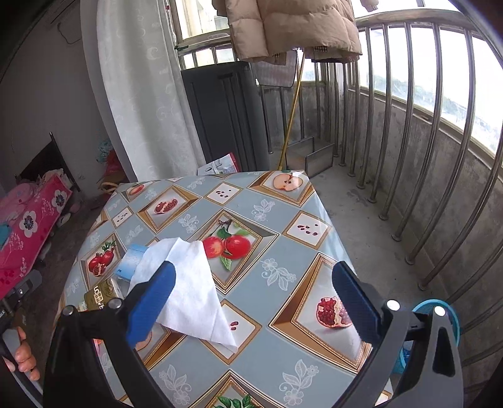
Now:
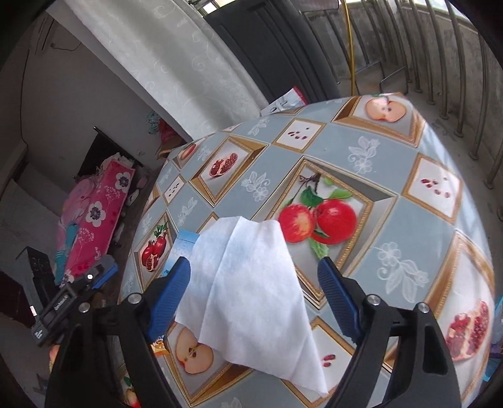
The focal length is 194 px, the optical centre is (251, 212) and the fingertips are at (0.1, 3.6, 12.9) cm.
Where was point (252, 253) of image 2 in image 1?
[185, 258]
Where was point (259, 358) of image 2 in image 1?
[187, 323]
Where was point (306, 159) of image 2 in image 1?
[224, 210]
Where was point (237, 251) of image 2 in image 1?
[175, 256]
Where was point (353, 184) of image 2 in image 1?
[251, 227]
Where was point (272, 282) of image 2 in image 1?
[196, 275]
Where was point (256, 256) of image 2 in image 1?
[187, 260]
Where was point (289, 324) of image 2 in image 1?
[206, 300]
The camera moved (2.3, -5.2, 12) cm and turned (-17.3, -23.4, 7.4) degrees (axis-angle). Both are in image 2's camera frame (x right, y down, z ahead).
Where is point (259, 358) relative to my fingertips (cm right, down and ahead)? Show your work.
Match in image 1: (187, 323)
Lens distortion: noticeable, but triangulation still works here
Without the rotation = (187, 323) rotated by (17.3, 23.4, -7.4) degrees = (280, 254)
Disparity in y = 254 - 358 = -104 px
Pixels from centre = 254 - 212 = 42 px
Depth = (focal length · move down - pixels from centre · move ahead) / disparity = (194 · (-5.2) - 42 · 12) / (-104) = (-1008.8 - 504) / (-104) = -1512.8 / (-104) = 14.5 cm
Right of the camera ≈ 0.7 cm
Down from the camera ≈ 13.9 cm
Offset = (right, down, depth) - fingertips = (0.7, 13.9, 14.5) - (0.1, 3.6, 12.9) = (0.6, 10.3, 1.6) cm
Between the fingers? no
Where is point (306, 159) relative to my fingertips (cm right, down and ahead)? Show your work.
Match in image 1: (224, 210)
Lens distortion: too large to triangulate
Depth by eye ≈ 23.9 cm
Right of the camera ≈ 7.1 cm
Down from the camera ≈ -6.9 cm
Offset = (right, down, depth) - fingertips = (7.1, -6.9, 23.9) - (0.1, 3.6, 12.9) = (7.0, -10.5, 11.0) cm
Between the fingers? no
